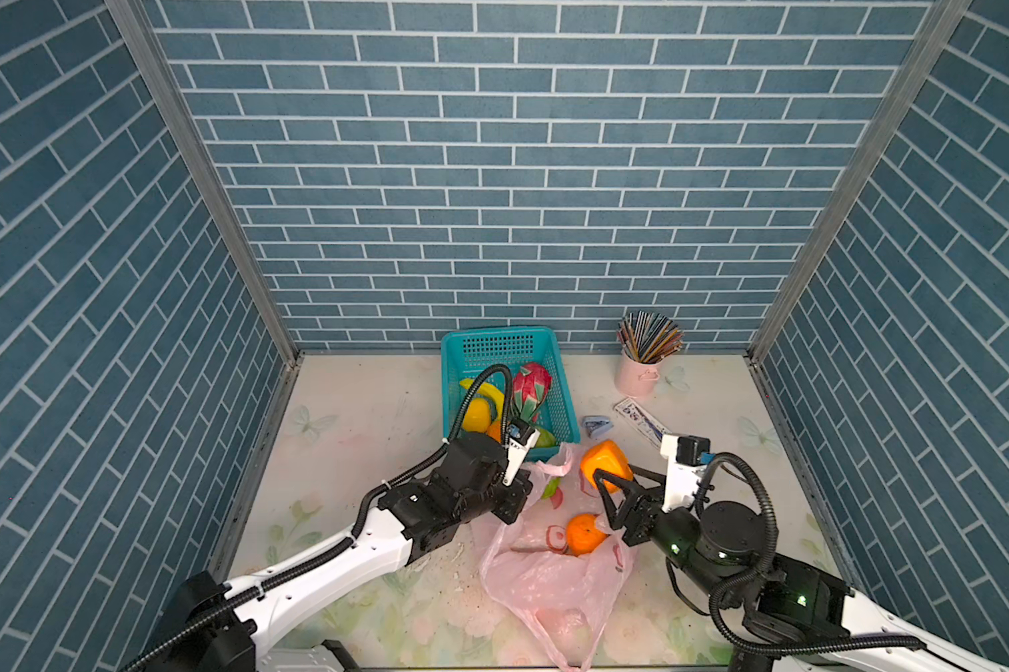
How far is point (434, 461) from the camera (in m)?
0.614
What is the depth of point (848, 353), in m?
0.950
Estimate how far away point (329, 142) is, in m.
0.876
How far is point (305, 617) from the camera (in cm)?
47.3
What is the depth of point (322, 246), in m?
1.038
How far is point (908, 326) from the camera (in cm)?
81.2
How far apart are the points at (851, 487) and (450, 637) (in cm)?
80.3
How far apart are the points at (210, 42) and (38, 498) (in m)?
0.700
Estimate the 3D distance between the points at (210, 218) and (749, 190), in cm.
104.5
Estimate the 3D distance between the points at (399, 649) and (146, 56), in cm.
101.1
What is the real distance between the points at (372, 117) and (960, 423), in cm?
104.4
